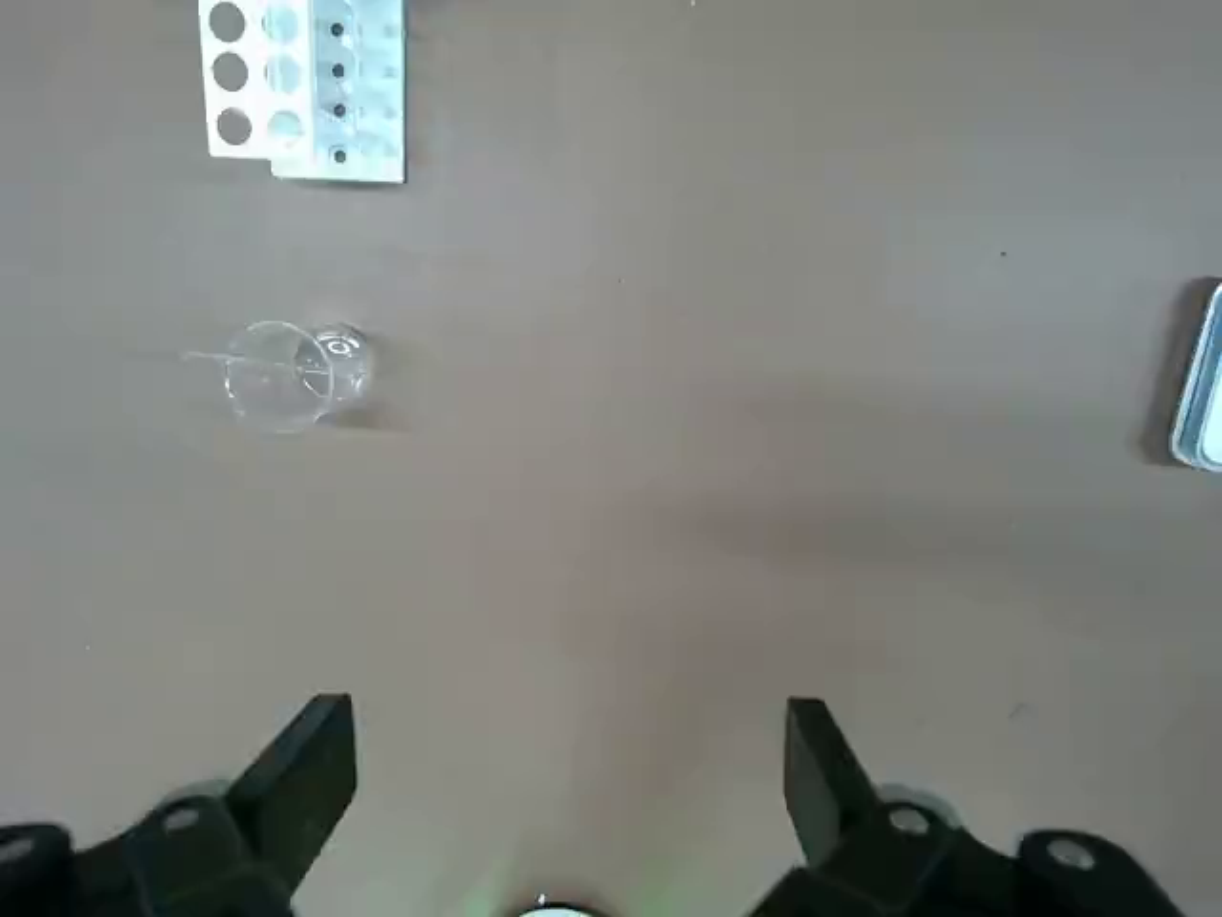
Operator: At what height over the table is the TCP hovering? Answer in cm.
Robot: I'd estimate 46.2 centimeters.
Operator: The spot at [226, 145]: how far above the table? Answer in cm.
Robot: It's 9.6 centimeters up.
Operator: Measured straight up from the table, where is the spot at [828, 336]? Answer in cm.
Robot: It's 0.0 centimeters up.
